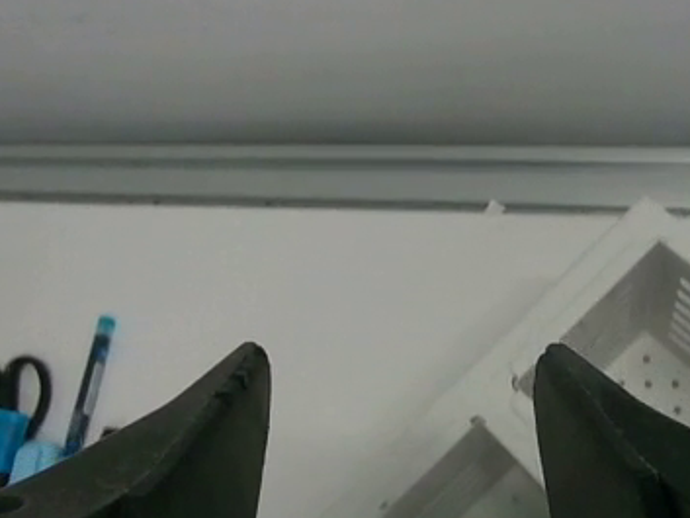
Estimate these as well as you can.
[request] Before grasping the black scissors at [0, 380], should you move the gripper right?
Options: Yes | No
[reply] No
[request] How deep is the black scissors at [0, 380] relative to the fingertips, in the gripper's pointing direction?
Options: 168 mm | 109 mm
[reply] 168 mm
